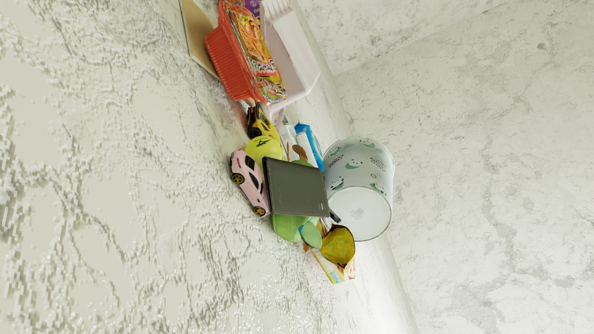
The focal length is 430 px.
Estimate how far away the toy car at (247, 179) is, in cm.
67.1
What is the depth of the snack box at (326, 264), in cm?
98.1
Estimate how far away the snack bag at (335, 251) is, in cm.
93.7
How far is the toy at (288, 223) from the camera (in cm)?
80.4
